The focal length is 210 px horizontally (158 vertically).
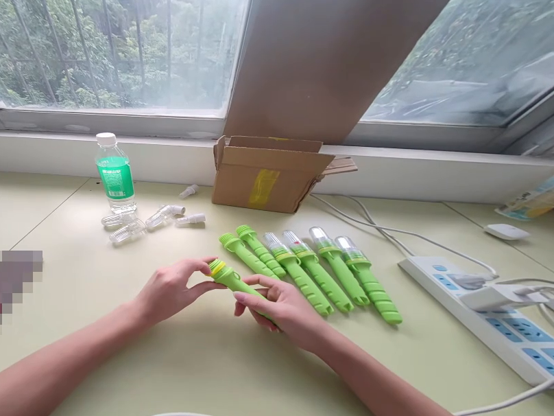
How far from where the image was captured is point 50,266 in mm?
257

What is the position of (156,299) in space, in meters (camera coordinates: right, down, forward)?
(-0.132, 0.144, 0.218)

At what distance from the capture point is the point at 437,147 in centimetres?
83.4

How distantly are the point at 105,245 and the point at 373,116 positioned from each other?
3.017 feet

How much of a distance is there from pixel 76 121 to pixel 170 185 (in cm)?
34.3

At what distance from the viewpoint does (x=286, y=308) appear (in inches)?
10.95

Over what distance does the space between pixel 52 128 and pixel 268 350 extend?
798 millimetres

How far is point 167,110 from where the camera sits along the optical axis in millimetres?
488

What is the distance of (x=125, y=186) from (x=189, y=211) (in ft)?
0.562

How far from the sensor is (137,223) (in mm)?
371

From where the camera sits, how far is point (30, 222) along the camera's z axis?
11.55 inches

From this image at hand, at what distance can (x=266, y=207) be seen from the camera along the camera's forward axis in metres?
0.559

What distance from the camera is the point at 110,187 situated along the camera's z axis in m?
0.336

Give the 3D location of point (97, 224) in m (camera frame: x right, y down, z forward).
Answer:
(-0.367, 0.046, 0.358)

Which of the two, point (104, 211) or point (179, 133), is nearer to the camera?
point (104, 211)

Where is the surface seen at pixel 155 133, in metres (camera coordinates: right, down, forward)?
(-0.308, -0.275, 0.516)

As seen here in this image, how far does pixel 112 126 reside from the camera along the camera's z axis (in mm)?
463

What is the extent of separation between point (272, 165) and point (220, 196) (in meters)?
0.144

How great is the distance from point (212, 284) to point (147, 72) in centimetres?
524.4
